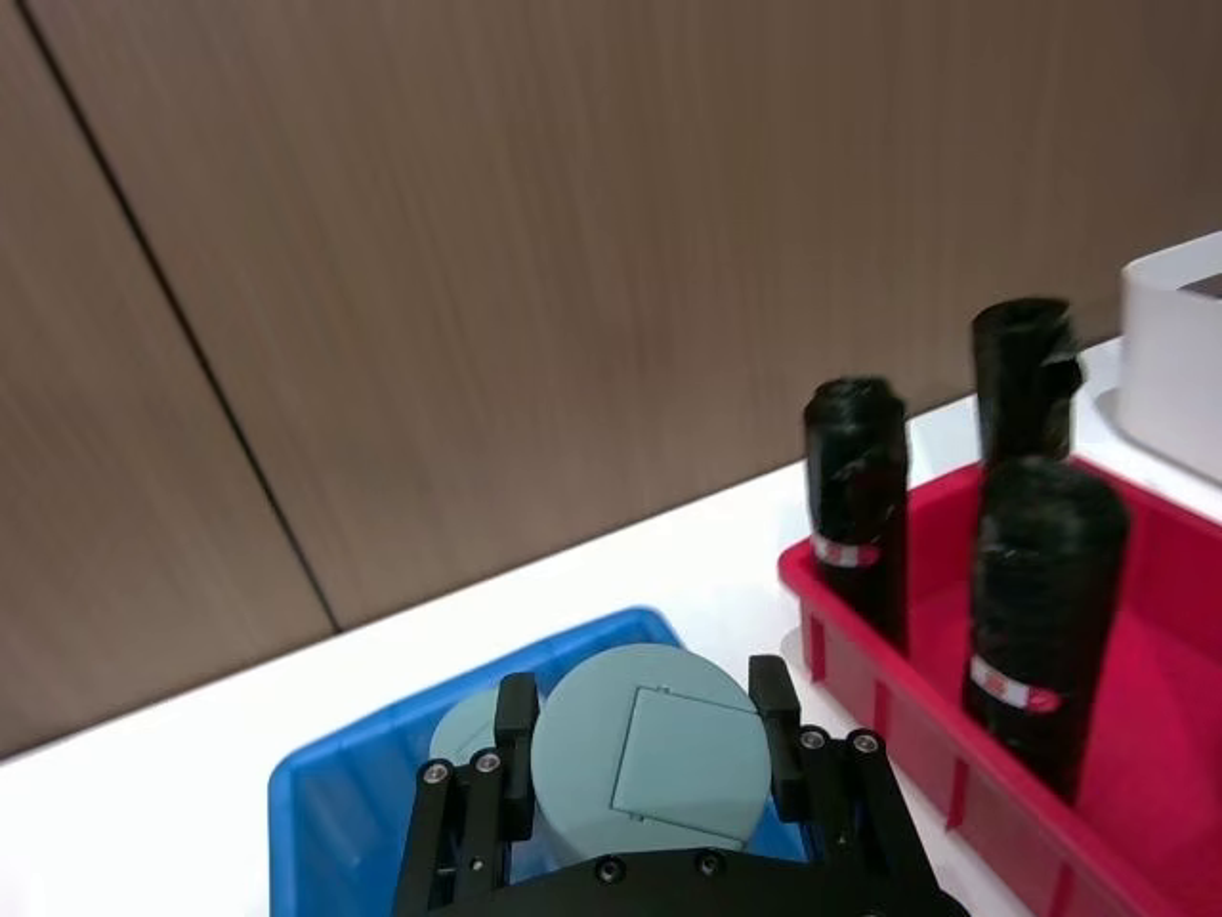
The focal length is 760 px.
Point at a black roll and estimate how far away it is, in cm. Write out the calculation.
Location: (854, 415)
Edges: (812, 516), (906, 511)
Size in pixels = sqrt((906 - 812)^2 + (516 - 511)^2) = 94 px
Real size: about 3.8 cm
Depth = focal length * real size / size in pixels = 760 * 3.8 / 94 = 30.7 cm
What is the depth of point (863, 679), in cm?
33.1
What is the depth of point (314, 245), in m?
0.38
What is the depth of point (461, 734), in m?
0.28
